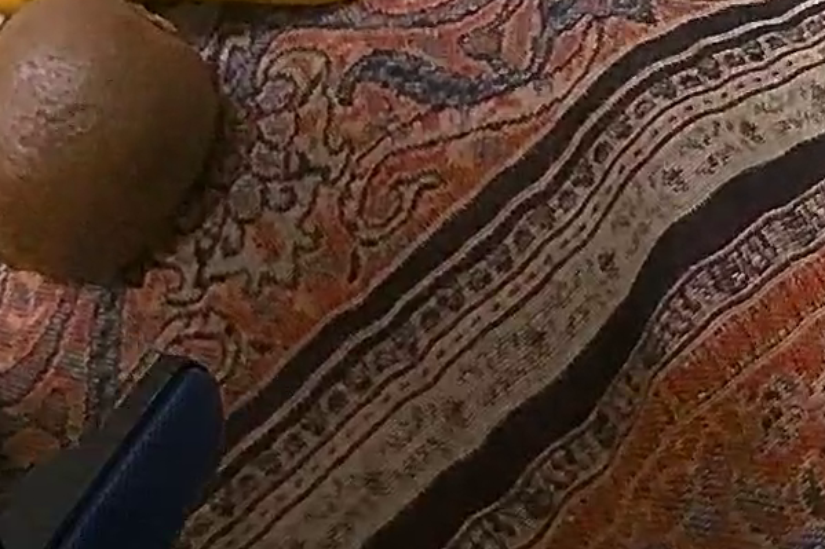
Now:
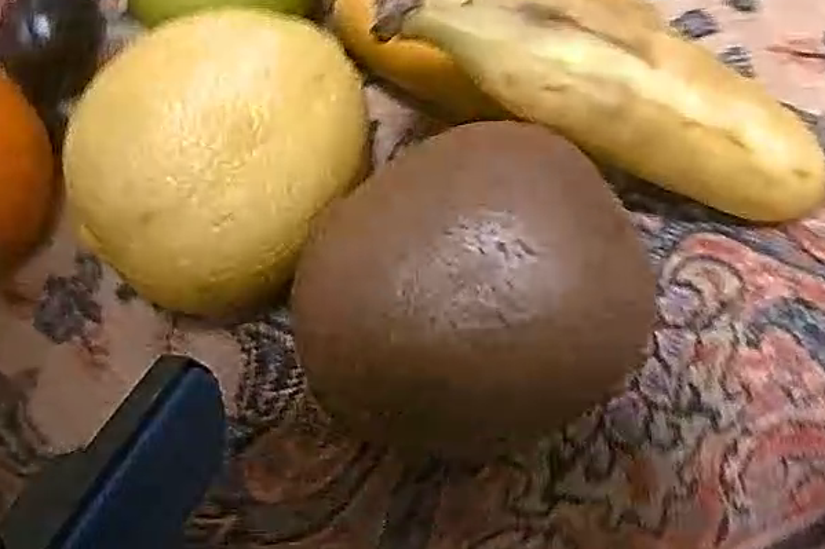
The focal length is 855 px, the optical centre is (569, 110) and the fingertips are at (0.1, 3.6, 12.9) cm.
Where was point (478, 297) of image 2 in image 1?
[25, 107]
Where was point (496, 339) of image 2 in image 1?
[46, 132]
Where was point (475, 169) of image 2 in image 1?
[19, 27]
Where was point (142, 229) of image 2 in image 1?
out of view
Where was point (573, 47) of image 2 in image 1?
out of view
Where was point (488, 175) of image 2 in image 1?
[23, 25]
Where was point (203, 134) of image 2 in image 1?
out of view
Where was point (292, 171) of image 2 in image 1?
out of view
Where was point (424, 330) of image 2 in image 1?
[7, 152]
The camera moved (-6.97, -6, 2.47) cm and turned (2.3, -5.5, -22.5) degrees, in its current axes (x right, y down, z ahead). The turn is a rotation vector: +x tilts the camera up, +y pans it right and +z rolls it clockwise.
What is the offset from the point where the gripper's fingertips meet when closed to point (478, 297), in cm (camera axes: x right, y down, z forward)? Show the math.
Same point in image 1: (25, 107)
Lens distortion: too large to triangulate
Depth ≈ 12.7 cm
Right of the camera = (x - centre x) × depth / focal length = (478 - 569) × 12.7 / 855 = -1.4 cm
Down from the camera = (y - centre y) × depth / focal length = (297 - 110) × 12.7 / 855 = 2.8 cm
Offset = (right, down, depth) - fingertips = (-1.4, 2.8, 12.7) - (0.1, 3.6, 12.9) = (-1.5, -0.8, -0.2) cm
If I closed now, would that point be between the fingertips? yes
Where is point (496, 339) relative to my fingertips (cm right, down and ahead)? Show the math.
Same point in image 1: (46, 132)
Lens distortion: too large to triangulate
Depth ≈ 12.7 cm
Right of the camera = (x - centre x) × depth / focal length = (496 - 569) × 12.7 / 855 = -1.1 cm
Down from the camera = (y - centre y) × depth / focal length = (339 - 110) × 12.7 / 855 = 3.4 cm
Offset = (right, down, depth) - fingertips = (-1.1, 3.4, 12.7) - (0.1, 3.6, 12.9) = (-1.2, -0.2, -0.2) cm
If I closed now, would that point be between the fingertips? yes
